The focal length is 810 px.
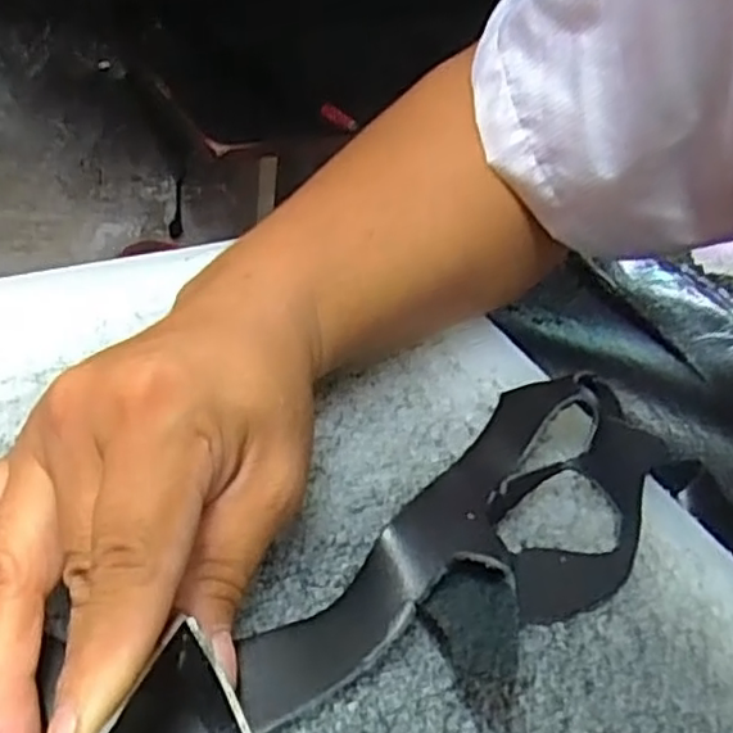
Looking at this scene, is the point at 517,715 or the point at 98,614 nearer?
the point at 98,614

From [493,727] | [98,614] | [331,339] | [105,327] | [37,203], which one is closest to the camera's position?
[98,614]

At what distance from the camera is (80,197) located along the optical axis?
1.678 metres

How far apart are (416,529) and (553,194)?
148 mm

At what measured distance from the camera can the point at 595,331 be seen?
0.406 metres

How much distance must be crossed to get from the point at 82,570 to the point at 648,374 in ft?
0.908

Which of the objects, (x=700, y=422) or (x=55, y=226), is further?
(x=55, y=226)

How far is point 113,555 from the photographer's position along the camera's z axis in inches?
6.94

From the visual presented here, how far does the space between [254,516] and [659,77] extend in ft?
0.611

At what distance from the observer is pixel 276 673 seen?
210 mm

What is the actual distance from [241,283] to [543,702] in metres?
0.149

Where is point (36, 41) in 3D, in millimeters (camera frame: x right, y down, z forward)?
(-576, -566, 1387)

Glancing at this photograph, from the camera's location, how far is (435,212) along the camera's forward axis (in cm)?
30.1

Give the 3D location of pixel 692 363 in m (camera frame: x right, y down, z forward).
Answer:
(0.148, -0.001, 0.386)

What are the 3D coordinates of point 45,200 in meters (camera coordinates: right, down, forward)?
(-0.665, -0.343, 1.643)

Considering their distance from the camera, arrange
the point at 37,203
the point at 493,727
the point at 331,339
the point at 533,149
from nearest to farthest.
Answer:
the point at 493,727, the point at 331,339, the point at 533,149, the point at 37,203

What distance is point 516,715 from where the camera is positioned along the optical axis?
0.214m

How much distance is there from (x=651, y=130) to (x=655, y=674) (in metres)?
0.171

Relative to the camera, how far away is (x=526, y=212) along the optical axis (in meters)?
0.331

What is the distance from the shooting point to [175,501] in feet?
0.605

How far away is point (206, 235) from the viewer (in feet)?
6.375

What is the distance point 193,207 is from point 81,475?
172.4 cm
